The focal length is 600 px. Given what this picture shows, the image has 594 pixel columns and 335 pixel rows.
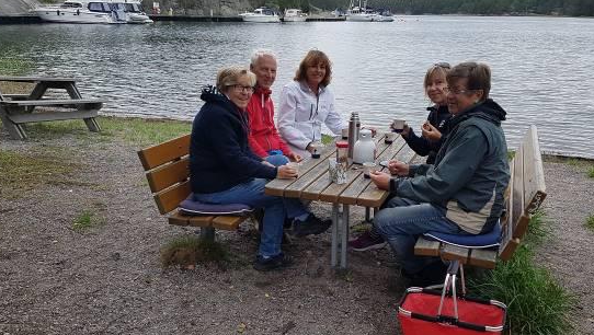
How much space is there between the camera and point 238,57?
3841 centimetres

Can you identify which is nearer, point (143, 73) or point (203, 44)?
point (143, 73)

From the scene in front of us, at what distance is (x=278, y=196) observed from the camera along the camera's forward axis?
4.58m

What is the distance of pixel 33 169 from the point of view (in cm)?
768

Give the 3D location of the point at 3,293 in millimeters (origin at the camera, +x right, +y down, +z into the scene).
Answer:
(-2112, 913, 4416)

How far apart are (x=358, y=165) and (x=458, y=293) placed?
149 cm

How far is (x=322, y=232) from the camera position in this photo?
558 centimetres

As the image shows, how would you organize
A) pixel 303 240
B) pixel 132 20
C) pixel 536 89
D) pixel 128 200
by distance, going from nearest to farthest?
pixel 303 240
pixel 128 200
pixel 536 89
pixel 132 20

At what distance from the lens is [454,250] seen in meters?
3.89

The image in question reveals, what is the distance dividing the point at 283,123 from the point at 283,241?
1342 mm

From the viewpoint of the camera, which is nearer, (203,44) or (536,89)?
(536,89)

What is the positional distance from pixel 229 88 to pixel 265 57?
112 cm

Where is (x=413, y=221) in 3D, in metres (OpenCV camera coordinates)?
(0.81, 0.38, 4.12)

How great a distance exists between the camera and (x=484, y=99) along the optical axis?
388 centimetres

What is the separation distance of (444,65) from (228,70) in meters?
2.01

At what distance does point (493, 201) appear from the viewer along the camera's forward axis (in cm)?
391

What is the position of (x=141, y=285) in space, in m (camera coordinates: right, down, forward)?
(-1.19, 0.90, 4.64)

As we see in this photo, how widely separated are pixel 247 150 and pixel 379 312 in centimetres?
167

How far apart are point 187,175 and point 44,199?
2.30 m

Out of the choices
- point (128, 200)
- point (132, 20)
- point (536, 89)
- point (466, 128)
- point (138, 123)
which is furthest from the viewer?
point (132, 20)

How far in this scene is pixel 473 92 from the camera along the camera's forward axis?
3.85 m

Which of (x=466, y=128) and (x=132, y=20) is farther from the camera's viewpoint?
(x=132, y=20)

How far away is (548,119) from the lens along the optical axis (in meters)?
17.2
